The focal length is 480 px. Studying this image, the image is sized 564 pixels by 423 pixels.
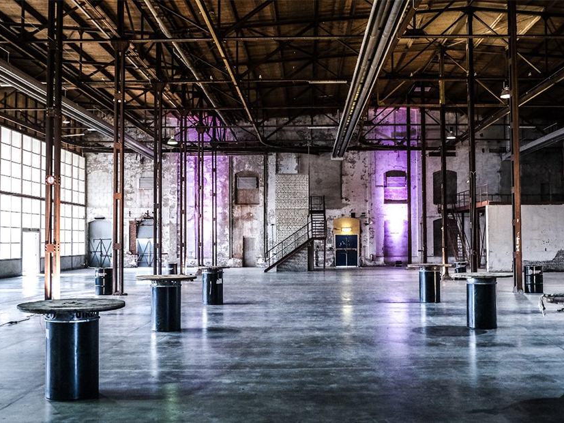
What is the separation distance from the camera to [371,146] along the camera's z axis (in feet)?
90.2

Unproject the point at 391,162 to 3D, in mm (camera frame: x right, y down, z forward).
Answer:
(6669, -2976, 28575)

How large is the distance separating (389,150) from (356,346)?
22504 mm

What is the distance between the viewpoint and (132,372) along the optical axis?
18.6 feet

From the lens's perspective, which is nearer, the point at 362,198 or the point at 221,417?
the point at 221,417

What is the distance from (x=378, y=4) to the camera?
8.82 metres

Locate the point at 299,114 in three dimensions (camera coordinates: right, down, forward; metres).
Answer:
(0.97, -5.38, 26.49)

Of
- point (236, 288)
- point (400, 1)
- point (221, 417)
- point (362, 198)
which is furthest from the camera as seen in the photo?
point (362, 198)

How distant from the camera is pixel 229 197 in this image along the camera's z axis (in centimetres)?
2941

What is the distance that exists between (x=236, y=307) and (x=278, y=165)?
1862 centimetres

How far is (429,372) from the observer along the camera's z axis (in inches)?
207

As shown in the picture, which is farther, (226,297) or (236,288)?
(236,288)

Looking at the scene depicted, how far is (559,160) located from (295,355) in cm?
2745

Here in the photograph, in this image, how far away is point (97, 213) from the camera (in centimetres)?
3070

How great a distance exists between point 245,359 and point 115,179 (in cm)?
937

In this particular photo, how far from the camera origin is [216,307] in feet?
37.1

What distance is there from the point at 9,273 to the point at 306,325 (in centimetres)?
1952

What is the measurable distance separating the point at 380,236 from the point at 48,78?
2071 cm

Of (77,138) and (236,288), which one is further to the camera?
(77,138)

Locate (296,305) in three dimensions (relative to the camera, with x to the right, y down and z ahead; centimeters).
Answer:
(36, 227, 1151)

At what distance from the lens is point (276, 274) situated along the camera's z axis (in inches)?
898

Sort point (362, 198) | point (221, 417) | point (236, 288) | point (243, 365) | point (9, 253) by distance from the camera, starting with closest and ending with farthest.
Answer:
point (221, 417), point (243, 365), point (236, 288), point (9, 253), point (362, 198)

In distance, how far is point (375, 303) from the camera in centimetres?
1163
